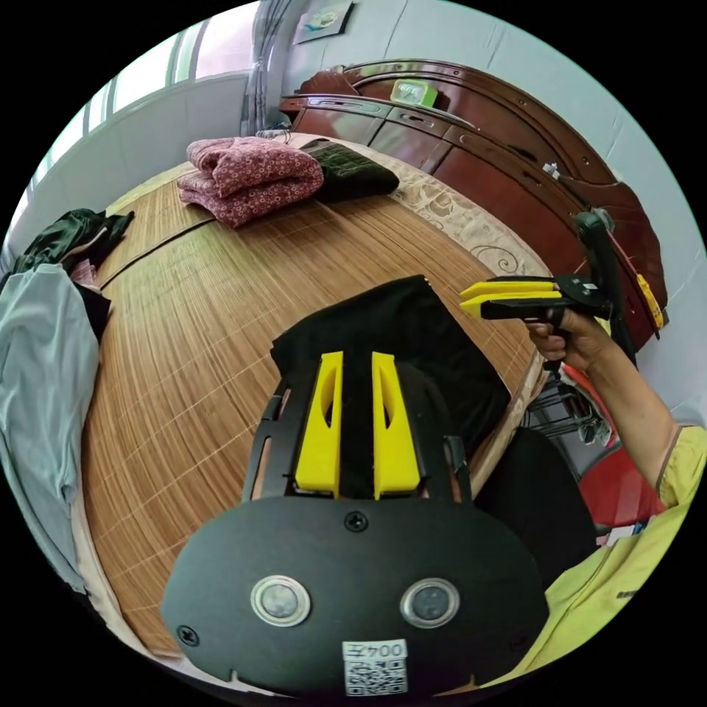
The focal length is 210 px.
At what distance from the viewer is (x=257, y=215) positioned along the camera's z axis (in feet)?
1.40

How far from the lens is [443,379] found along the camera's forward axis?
32.0 cm

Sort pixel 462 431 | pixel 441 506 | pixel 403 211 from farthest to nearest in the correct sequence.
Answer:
pixel 403 211 > pixel 462 431 > pixel 441 506

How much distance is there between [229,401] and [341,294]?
270mm

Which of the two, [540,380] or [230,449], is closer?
[230,449]

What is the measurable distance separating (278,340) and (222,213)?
15.16 inches

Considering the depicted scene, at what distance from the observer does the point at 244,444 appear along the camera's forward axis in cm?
24.9

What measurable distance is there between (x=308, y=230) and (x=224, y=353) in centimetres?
36.4

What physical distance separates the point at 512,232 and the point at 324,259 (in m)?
0.67

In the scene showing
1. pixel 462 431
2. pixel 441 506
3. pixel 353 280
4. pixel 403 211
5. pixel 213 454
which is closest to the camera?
pixel 441 506

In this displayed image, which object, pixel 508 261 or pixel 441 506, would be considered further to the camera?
pixel 508 261

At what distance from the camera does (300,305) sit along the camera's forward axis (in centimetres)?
35.9

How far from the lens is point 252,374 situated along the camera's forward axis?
29.1 centimetres

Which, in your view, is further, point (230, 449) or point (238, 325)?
point (238, 325)

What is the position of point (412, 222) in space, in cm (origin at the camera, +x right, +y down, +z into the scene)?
(18.2, -44.1, 56.8)

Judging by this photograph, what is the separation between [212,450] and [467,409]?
0.39 metres

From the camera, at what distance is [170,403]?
24.3 centimetres

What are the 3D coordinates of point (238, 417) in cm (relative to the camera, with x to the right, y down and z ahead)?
(-16.5, 8.1, 26.1)

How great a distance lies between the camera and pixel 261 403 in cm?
27.6

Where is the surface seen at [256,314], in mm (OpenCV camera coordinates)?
(-171, -80, 334)

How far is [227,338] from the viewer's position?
30.6 cm

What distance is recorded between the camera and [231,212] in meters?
0.37

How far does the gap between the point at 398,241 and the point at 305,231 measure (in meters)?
0.24
